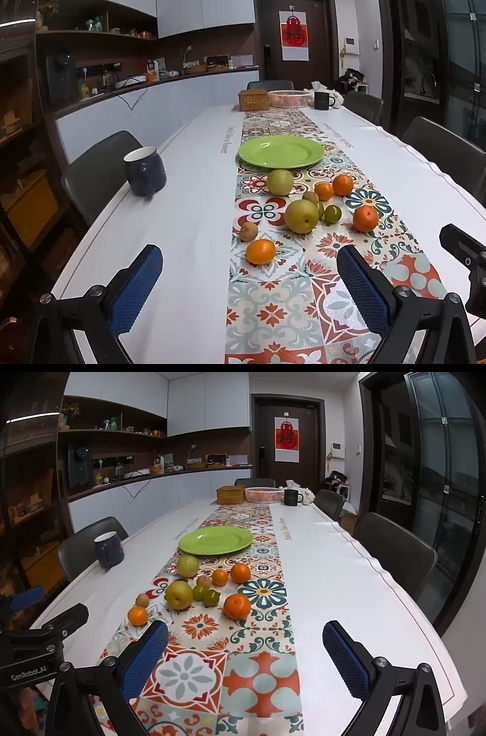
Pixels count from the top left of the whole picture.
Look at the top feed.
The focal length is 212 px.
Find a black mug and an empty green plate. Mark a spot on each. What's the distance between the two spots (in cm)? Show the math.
Black mug: at (323, 100), depth ≈ 101.3 cm
Empty green plate: at (281, 152), depth ≈ 54.9 cm
Offset across the image ≈ 47.7 cm
Depth offset = 101.3 - 54.9 = 46.4 cm
Distance = sqrt(offset across the image^2 + depth offset^2) = sqrt(47.7^2 + 46.4^2) = 66.5 cm
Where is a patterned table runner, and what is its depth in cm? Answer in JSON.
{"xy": [280, 300], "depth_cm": 21.1}
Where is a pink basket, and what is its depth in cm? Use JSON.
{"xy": [288, 97], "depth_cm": 107.0}
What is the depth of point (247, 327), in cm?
18.6
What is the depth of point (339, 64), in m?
2.044
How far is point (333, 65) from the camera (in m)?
2.106
